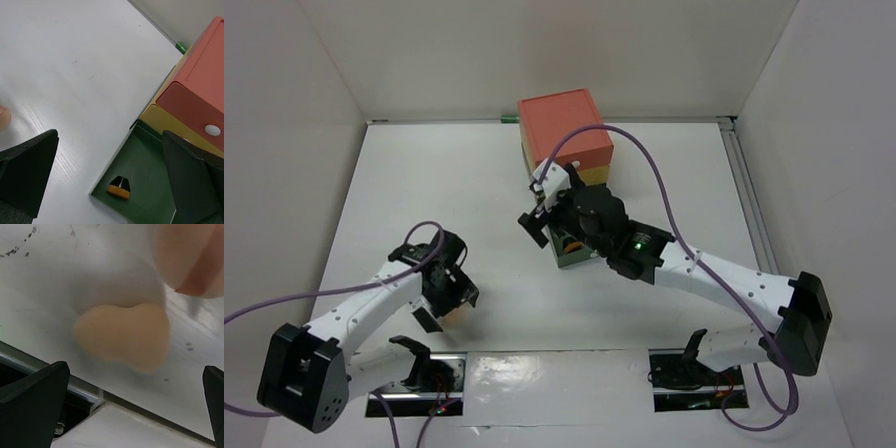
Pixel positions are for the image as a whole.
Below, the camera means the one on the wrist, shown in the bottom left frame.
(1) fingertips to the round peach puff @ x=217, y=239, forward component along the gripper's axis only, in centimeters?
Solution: Approx. 2.6 centimeters.
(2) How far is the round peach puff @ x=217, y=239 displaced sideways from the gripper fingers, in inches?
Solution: It's 1.5 inches to the right.
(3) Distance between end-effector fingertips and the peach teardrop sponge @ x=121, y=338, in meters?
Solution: Looks like 0.026 meters.
